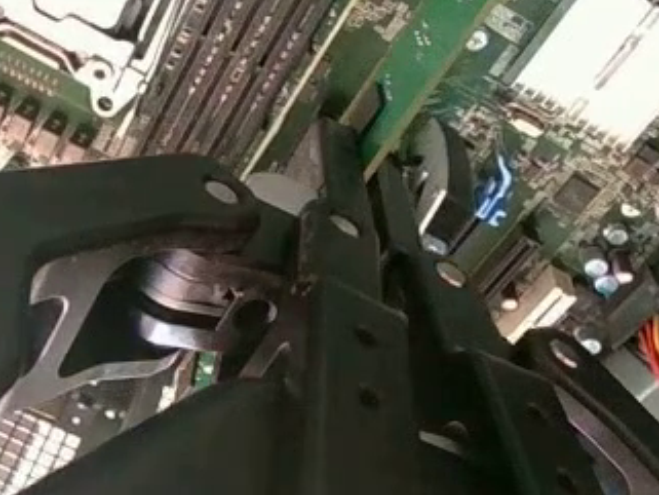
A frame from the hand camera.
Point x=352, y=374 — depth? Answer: It's roughly 8.9 cm from the lens.
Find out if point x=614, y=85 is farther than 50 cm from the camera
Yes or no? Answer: No.
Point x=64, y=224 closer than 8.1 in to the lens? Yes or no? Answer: Yes.
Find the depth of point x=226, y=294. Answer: 11.8 cm or so.
